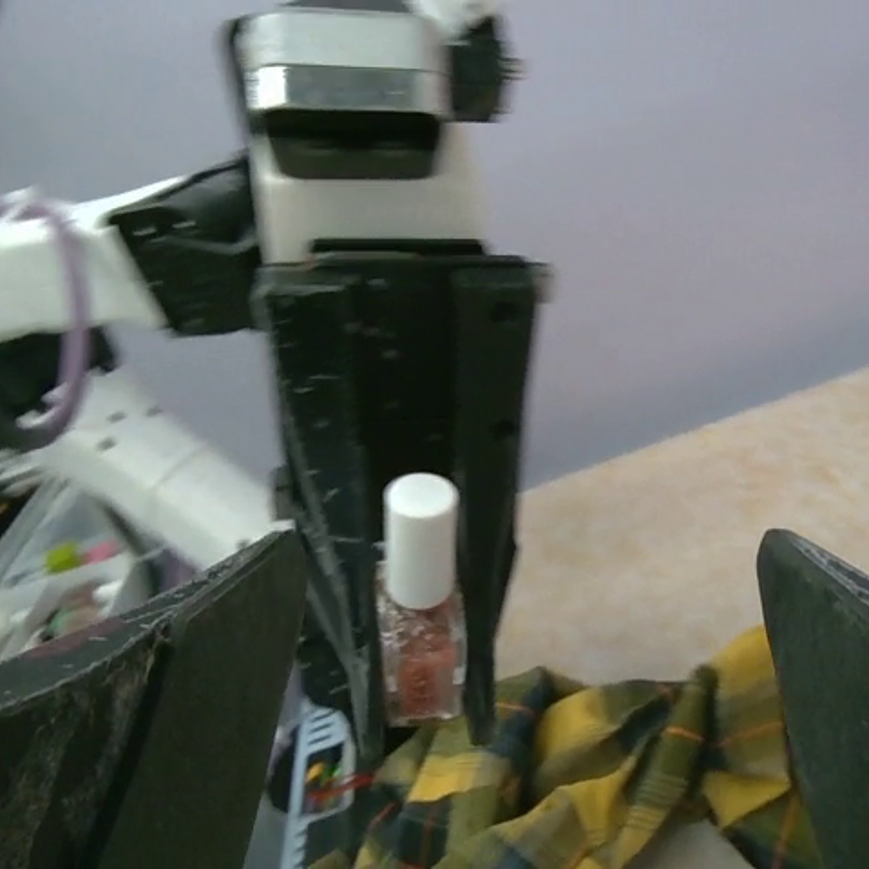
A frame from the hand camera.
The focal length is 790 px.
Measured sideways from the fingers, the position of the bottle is 0.028 m left.
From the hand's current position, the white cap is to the left.
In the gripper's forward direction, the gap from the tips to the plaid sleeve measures 0.052 m.
